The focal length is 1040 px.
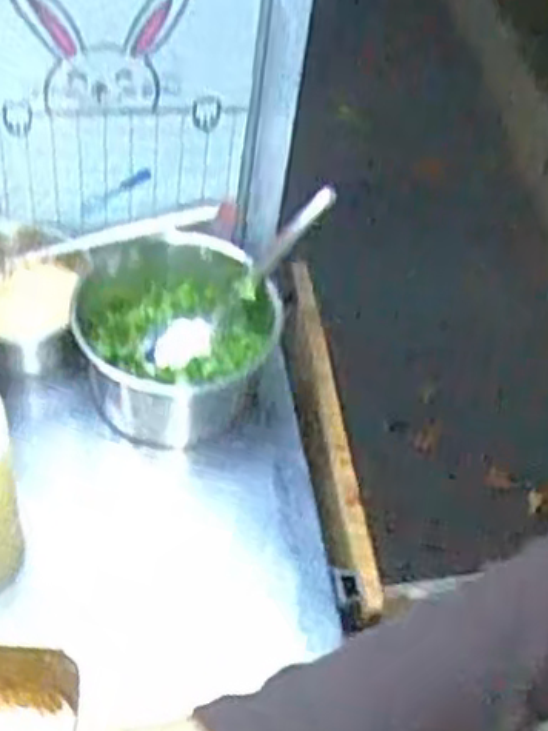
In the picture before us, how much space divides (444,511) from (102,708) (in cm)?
32.9

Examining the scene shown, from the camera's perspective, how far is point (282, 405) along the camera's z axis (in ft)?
2.426

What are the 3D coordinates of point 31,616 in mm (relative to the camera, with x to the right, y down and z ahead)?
(-192, 199, 806)

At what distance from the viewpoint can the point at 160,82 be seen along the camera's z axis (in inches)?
26.13

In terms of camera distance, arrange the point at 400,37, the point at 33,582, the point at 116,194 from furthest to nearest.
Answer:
the point at 33,582 → the point at 116,194 → the point at 400,37

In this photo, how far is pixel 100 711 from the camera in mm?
819

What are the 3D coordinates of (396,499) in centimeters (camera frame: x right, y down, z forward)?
(10.4, 11.5, 89.0)

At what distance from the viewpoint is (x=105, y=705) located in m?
0.826

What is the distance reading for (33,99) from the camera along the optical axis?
657mm

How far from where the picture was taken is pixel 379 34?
64.8cm

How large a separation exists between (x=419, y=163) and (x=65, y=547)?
1.281ft

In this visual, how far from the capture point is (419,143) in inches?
27.65

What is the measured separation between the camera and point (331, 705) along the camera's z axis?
0.415 metres

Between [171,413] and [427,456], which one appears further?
[427,456]

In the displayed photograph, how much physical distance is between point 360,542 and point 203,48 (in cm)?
32.6

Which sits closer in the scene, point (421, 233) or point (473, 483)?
point (421, 233)

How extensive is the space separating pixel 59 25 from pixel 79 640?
0.467 metres

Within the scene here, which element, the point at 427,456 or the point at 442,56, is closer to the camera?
the point at 442,56

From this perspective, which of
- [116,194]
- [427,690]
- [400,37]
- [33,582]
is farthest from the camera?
[33,582]

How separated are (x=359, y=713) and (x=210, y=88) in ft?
1.352

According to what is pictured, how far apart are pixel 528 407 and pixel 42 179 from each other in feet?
1.343

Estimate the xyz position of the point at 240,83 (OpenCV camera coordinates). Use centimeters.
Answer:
(-2.2, -17.6, 67.3)

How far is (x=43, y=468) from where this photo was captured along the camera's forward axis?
78.1 cm
